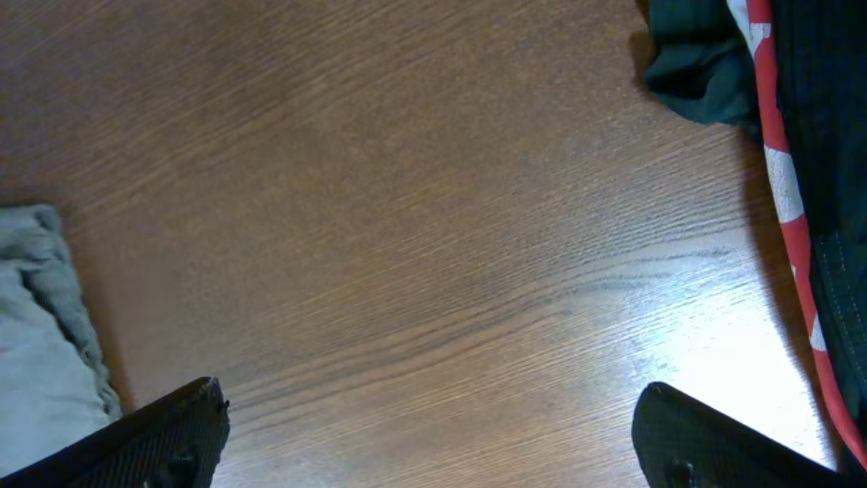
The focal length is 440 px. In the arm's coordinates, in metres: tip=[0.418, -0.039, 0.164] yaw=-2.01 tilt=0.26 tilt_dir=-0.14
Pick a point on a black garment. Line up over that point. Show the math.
Black garment: pixel (820, 26)
Spot straight below the gripper: (453, 248)
Offset right in the picture ≈ 0.161 m
Offset up in the picture ≈ 0.111 m
Picture right, in the arm's axes = (cos(yaw), sin(yaw)) = (cos(-2.01), sin(-2.01)) = (-0.425, -0.905)
Picture up, in the arm's axes = (-sin(yaw), cos(yaw)) = (0.905, -0.425)
Move = offset right × picture right + offset up × picture up = 0.161 × (-0.425, -0.905) + 0.111 × (0.905, -0.425) = (0.032, -0.193) m
Target = tip + move = (0.418, -0.039) + (0.032, -0.193) = (0.450, -0.232) m
Distance to move = √(0.032² + (-0.193)²) = 0.196 m
Lined up before moving (within 0.02 m)? 0.196 ≥ 0.02, so no
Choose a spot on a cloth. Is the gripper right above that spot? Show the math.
Cloth: pixel (699, 76)
Spot straight below the gripper: (453, 248)
Offset right in the picture ≈ 0.125 m
Offset up in the picture ≈ 0.095 m
Picture right, in the arm's axes = (cos(yaw), sin(yaw)) = (cos(-2.01), sin(-2.01)) = (-0.425, -0.905)
Picture up, in the arm's axes = (-sin(yaw), cos(yaw)) = (0.905, -0.425)
Move = offset right × picture right + offset up × picture up = 0.125 × (-0.425, -0.905) + 0.095 × (0.905, -0.425) = (0.033, -0.153) m
Target = tip + move = (0.418, -0.039) + (0.033, -0.153) = (0.451, -0.192) m
Distance to move = √(0.033² + (-0.153)²) = 0.157 m
Lined up (within 0.02 m)? 0.157 ≥ 0.02, so no
